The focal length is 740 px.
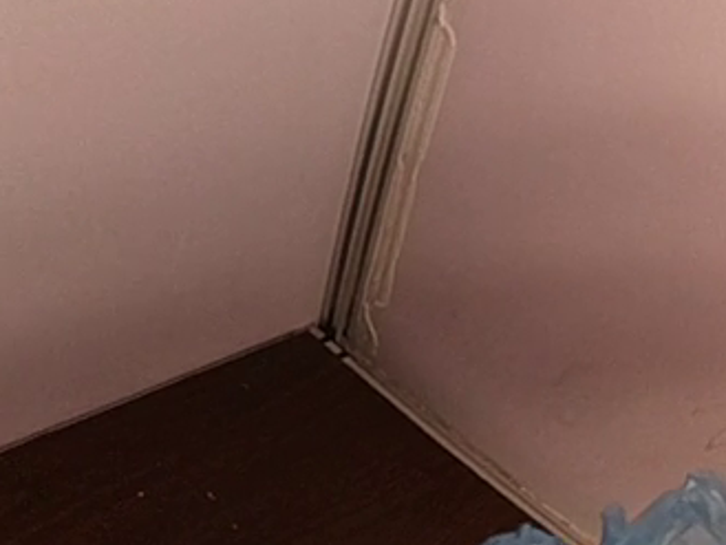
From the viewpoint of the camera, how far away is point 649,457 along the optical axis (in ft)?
1.995

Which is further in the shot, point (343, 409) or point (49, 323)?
point (343, 409)

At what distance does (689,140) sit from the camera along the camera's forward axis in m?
0.513

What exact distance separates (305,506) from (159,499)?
0.122m

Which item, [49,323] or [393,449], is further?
[393,449]

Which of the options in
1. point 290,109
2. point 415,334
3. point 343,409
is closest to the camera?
point 290,109

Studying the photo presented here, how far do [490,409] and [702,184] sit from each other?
32.6 cm

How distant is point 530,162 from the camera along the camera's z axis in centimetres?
62.5

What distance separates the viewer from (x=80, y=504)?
0.558 metres

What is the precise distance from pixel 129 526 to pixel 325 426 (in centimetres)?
21.4

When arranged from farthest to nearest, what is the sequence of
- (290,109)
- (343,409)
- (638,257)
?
(343,409), (290,109), (638,257)

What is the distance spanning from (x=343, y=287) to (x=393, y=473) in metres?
0.231

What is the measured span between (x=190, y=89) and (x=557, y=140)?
302 millimetres

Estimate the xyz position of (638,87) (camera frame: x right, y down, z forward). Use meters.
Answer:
(0.210, -0.145, 0.533)

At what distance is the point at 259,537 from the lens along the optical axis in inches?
22.46

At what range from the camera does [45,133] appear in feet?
1.607

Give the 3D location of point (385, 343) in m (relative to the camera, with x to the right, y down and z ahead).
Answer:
(0.024, 0.078, 0.824)

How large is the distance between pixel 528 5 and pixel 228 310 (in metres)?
0.397

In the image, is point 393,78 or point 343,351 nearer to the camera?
point 393,78

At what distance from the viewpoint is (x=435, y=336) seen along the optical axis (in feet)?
2.498

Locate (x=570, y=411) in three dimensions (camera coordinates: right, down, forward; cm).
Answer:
(19.0, 13.0, 66.0)

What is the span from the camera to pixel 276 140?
64.8cm

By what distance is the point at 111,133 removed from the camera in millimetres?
529
